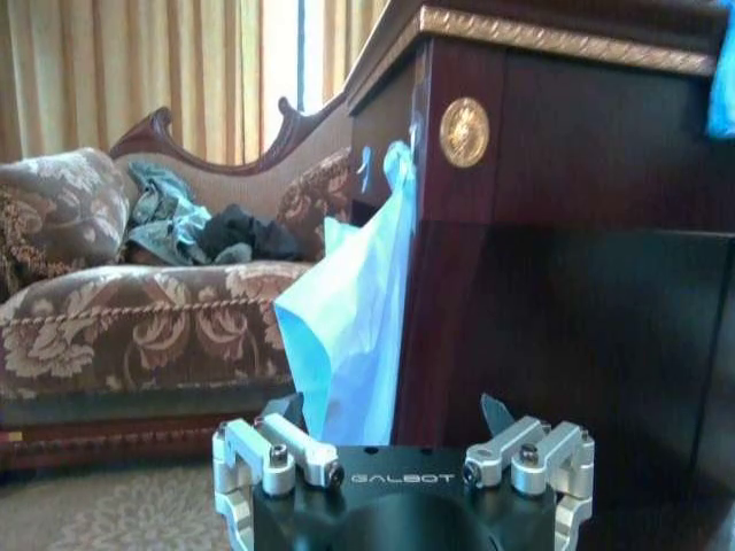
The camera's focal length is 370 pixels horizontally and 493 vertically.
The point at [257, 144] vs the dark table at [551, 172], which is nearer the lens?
the dark table at [551, 172]
